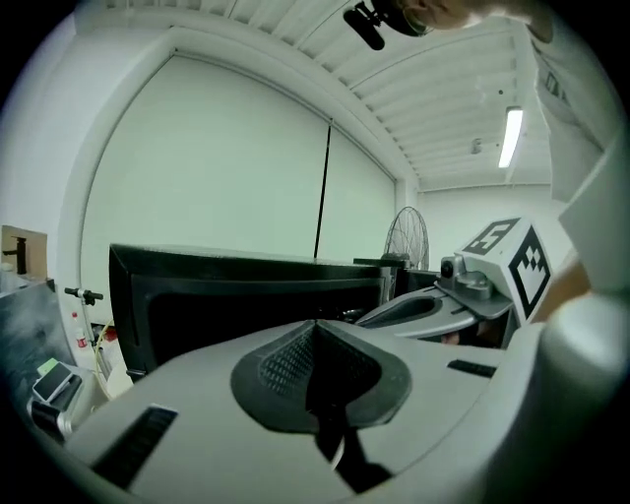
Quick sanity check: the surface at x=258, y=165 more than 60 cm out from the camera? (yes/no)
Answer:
Yes.
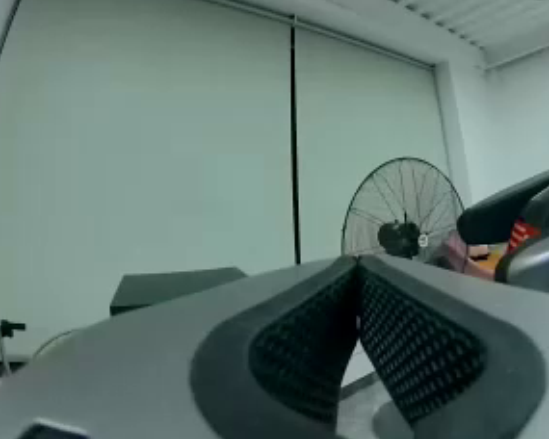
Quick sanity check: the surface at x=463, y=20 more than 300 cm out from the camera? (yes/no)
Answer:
No.
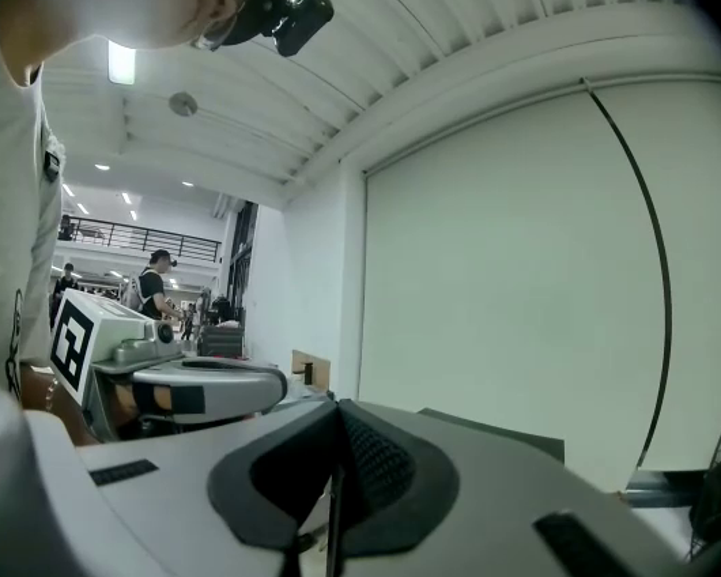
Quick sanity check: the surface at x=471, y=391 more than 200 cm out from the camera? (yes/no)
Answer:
No.
